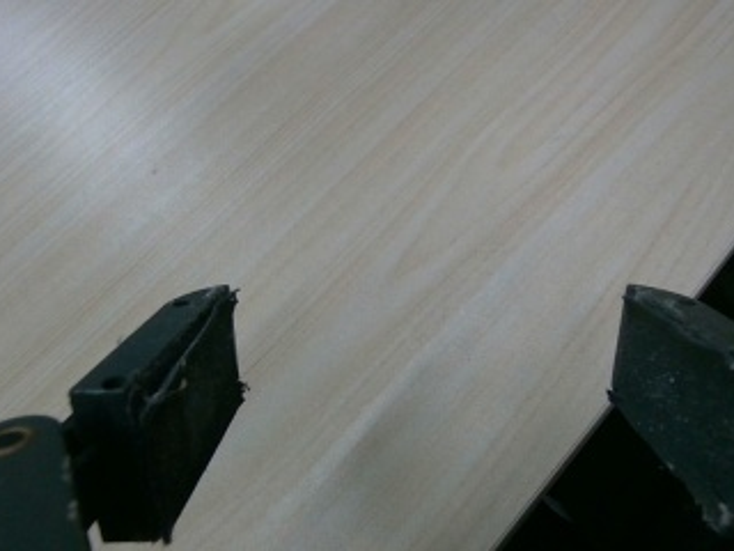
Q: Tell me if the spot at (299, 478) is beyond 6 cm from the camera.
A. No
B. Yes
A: B. Yes
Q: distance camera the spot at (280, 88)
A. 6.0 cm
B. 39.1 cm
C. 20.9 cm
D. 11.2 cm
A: C. 20.9 cm
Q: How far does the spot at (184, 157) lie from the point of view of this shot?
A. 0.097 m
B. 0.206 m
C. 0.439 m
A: B. 0.206 m
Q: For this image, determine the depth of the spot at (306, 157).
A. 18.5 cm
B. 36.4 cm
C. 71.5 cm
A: A. 18.5 cm
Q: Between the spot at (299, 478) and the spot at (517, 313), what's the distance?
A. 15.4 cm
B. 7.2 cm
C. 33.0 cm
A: B. 7.2 cm
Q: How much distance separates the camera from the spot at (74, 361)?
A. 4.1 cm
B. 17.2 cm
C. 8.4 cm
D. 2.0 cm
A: B. 17.2 cm
